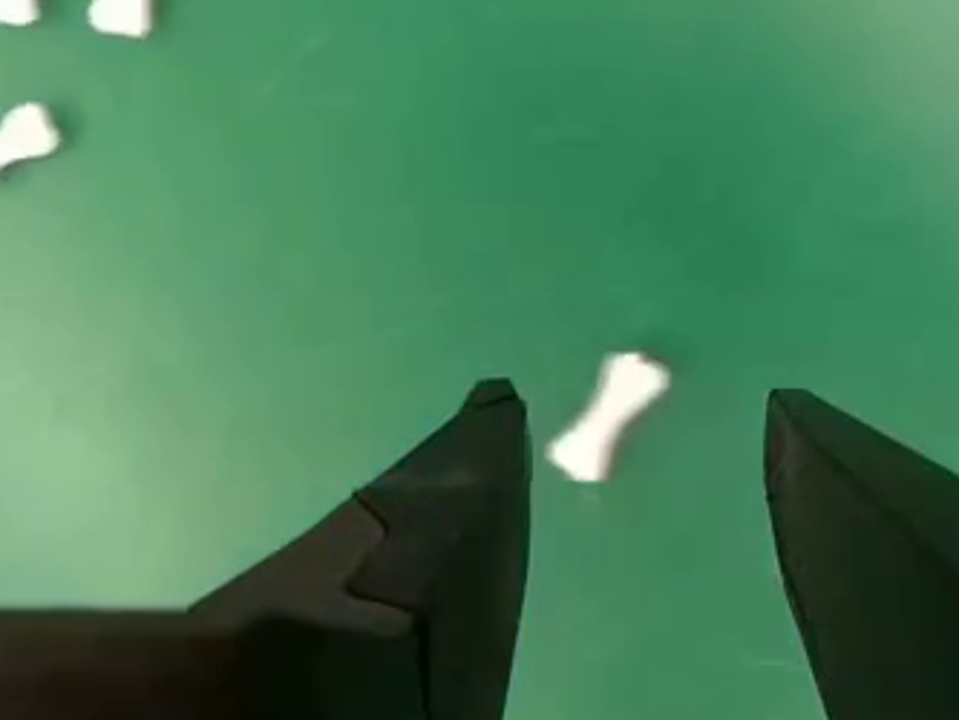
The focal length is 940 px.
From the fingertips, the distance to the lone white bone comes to 7.3 centimeters.
